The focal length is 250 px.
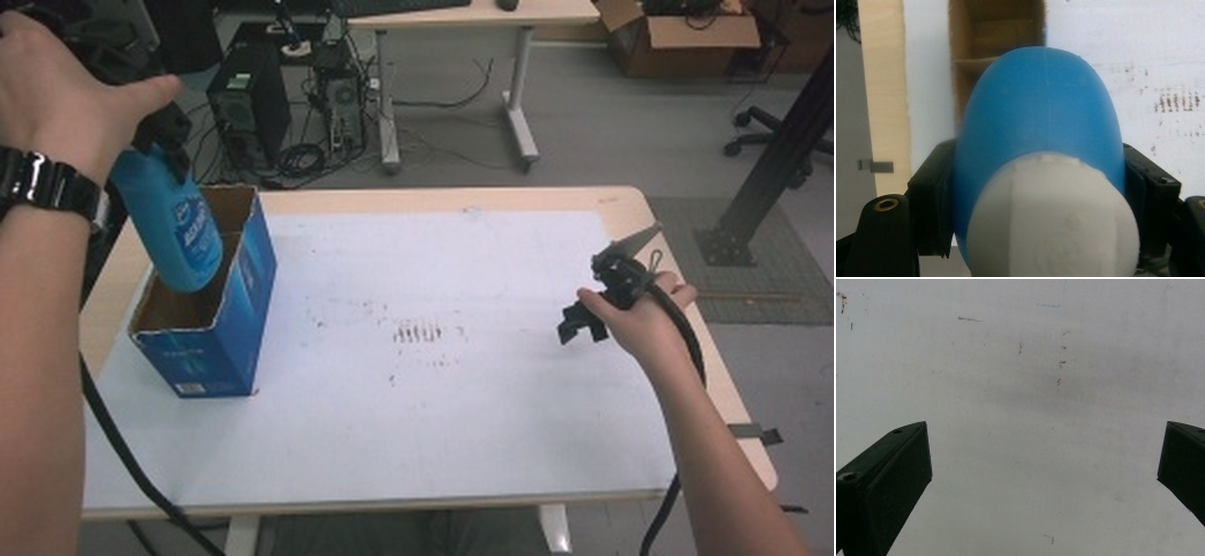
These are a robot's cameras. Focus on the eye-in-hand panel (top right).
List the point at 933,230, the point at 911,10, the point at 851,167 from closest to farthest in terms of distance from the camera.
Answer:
the point at 933,230 → the point at 911,10 → the point at 851,167

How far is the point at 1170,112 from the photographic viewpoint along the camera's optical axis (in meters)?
0.425

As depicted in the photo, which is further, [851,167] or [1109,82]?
[851,167]

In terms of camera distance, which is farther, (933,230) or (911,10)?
(911,10)

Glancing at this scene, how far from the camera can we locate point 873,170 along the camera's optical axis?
44.8cm

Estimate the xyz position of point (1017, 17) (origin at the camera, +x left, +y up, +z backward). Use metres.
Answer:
(0.005, 0.193, -0.401)

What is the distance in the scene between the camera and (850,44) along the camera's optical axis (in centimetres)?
106.4

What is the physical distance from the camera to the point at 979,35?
404 mm

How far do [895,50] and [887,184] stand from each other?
24.1 centimetres

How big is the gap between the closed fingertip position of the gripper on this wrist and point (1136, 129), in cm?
36.7

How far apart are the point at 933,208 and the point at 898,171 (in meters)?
0.426

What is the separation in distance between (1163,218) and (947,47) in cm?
41.7

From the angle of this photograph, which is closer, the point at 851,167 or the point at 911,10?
the point at 911,10

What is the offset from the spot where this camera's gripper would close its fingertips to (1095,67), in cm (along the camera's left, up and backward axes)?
(-11.8, 12.4, -30.4)

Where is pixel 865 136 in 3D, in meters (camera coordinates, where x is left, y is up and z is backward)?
(0.702, 0.008, -1.091)

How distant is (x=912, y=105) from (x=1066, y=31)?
28.7 cm

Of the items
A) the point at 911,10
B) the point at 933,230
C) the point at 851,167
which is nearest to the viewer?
the point at 933,230

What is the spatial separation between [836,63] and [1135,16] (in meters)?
1.213

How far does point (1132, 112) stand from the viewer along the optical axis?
1.393 ft

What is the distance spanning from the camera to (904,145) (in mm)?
439

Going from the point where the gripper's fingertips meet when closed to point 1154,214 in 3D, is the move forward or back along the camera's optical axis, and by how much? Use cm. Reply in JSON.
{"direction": "back", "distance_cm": 3.8}

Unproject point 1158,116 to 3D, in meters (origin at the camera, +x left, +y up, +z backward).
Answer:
(-0.227, 0.037, -0.425)

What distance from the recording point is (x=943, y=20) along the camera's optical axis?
0.410m

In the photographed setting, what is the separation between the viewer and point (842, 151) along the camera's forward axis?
109.8 centimetres

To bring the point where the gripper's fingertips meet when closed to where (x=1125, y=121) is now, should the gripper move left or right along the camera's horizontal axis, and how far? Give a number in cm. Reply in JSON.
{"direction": "right", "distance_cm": 17.2}

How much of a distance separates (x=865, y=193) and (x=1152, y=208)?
4.277ft

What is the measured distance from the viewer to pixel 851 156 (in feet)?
3.605
